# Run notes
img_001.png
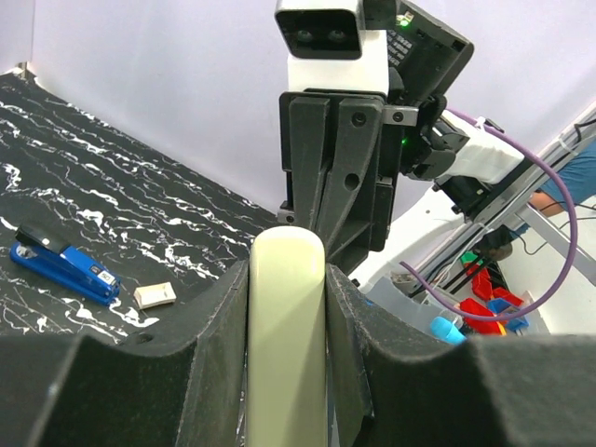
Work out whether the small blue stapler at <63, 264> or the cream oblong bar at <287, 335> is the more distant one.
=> the small blue stapler
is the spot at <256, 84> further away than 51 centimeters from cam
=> yes
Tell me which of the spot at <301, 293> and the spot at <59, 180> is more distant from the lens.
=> the spot at <59, 180>
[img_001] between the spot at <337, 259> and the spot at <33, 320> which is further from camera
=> the spot at <33, 320>
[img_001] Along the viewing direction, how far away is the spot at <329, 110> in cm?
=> 20.3 centimeters
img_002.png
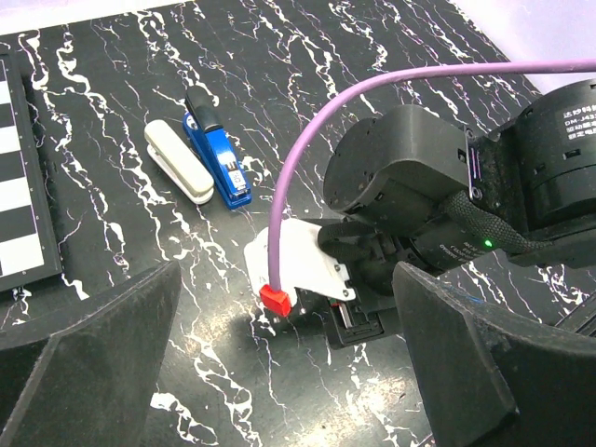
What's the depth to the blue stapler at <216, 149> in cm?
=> 43.2 centimeters
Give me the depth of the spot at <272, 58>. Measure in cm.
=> 57.3 centimeters
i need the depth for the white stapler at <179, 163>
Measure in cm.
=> 41.5 centimeters
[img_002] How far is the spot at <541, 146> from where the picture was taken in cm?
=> 18.1 centimeters
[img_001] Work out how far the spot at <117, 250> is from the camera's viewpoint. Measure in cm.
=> 58.4 centimeters
